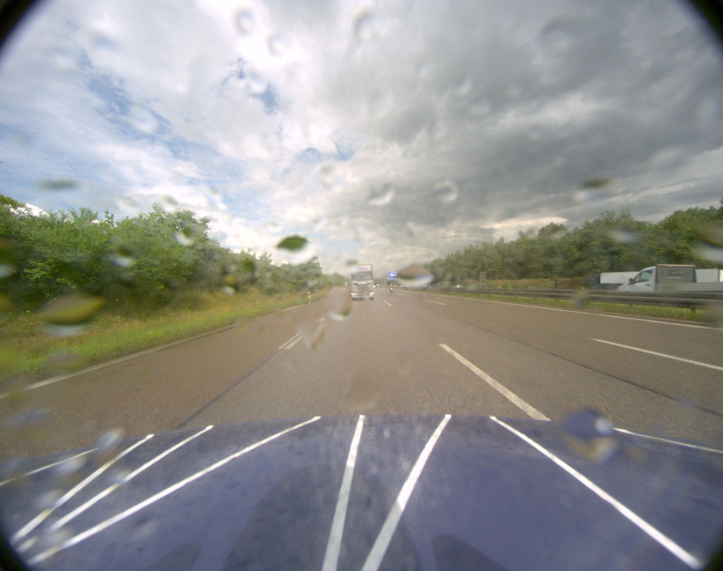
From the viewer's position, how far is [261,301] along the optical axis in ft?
93.5

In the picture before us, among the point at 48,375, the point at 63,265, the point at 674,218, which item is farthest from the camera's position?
the point at 674,218

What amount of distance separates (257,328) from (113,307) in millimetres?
8984

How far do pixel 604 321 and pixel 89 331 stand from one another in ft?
67.7

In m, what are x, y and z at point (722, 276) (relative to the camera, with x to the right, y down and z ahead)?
(16.11, -0.53, 11.38)

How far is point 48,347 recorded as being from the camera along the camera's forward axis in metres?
8.66

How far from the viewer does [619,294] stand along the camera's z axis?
13.3 m

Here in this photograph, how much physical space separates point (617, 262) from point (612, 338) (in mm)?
61829

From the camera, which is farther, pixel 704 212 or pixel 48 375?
pixel 704 212

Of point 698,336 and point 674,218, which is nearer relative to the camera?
point 698,336

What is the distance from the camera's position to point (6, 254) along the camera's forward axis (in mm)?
11421

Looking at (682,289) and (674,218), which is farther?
(674,218)

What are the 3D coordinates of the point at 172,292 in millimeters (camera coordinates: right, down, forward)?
(-14033, 300, 18687)

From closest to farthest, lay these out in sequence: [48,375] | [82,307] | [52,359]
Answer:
1. [48,375]
2. [52,359]
3. [82,307]

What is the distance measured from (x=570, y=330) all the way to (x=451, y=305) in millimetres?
9587

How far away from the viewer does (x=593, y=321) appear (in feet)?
31.5

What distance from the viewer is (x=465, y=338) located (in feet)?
24.6

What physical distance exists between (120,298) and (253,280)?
19.6 metres

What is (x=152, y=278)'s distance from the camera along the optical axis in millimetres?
14607

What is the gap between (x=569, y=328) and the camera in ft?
28.0

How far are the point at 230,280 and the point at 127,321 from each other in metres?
13.3

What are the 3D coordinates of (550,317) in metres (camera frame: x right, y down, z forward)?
(7.96, 1.25, 10.78)

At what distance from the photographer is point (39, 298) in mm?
10794
